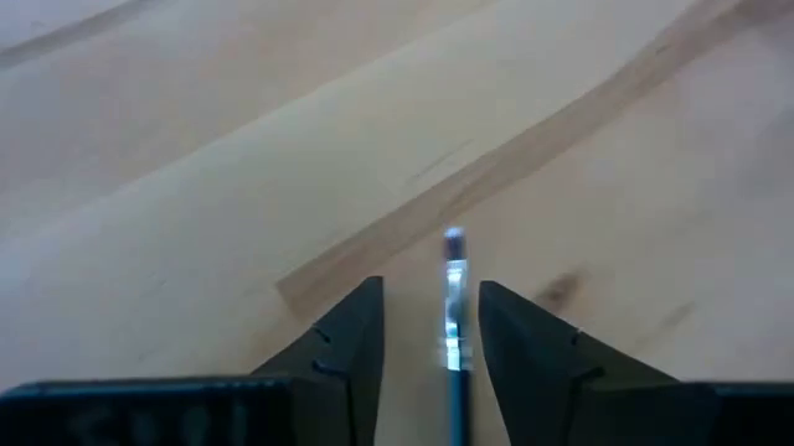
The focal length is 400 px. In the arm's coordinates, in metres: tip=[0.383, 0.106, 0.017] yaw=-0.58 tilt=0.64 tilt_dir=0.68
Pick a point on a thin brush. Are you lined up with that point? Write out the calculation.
Thin brush: at (453, 325)
Where the gripper would land if lowered straight down: (432, 298)
Gap right in the picture ≈ 0.006 m
Gap up in the picture ≈ -0.007 m
Picture right, in the arm's axes = (cos(yaw), sin(yaw)) = (cos(-0.58), sin(-0.58)) = (0.836, -0.548)
Picture up, in the arm's axes = (-sin(yaw), cos(yaw)) = (0.548, 0.836)
Move = gap right × picture right + gap up × picture up = 0.006 × (0.836, -0.548) + (-0.007) × (0.548, 0.836) = (0.001, -0.009) m
Target = tip + move = (0.383, 0.106) + (0.001, -0.009) = (0.384, 0.097) m
Distance to move = √(0.001² + (-0.009)²) = 0.009 m
Lined up (within 0.02 m)? 0.009 < 0.02, so yes
